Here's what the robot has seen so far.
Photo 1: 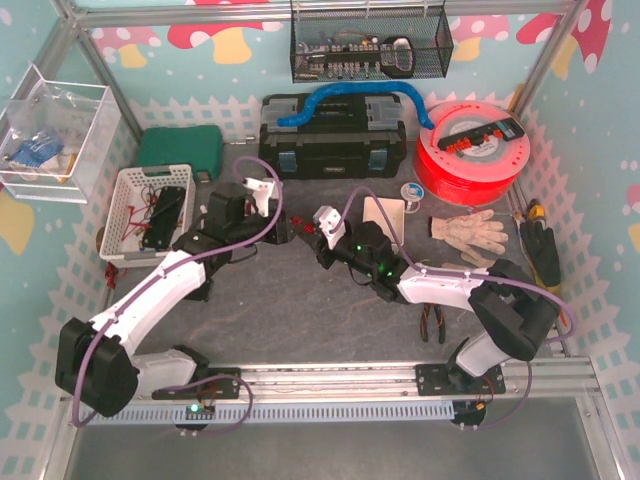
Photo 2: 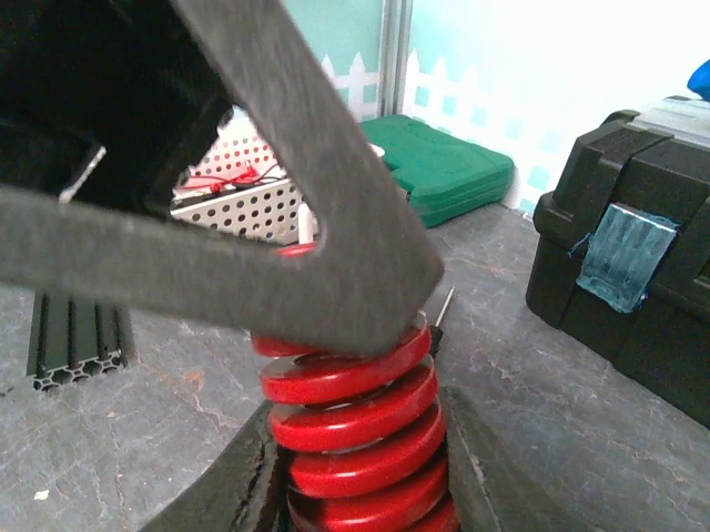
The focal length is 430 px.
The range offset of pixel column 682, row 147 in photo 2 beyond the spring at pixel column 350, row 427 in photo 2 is 207 mm.
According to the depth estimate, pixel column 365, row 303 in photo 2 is 56 mm from the camera.
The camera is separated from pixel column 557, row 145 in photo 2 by 535 mm.
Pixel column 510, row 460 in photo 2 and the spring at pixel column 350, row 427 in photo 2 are 25 mm apart.
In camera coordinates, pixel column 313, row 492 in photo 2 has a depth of 72 mm.
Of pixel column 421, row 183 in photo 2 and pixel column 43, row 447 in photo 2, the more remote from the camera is pixel column 421, row 183 in photo 2.
